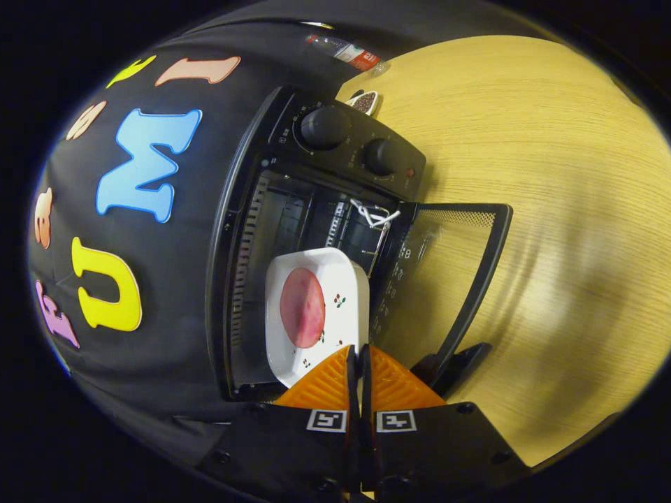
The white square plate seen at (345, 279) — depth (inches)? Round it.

about 6 inches

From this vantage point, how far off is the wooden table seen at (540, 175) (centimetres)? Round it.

about 12 centimetres

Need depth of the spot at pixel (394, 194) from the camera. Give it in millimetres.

about 191 millimetres

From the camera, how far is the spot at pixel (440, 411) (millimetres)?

about 55 millimetres

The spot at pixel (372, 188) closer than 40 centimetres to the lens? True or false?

true

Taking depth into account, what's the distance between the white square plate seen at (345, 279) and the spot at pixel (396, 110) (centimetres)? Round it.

about 29 centimetres

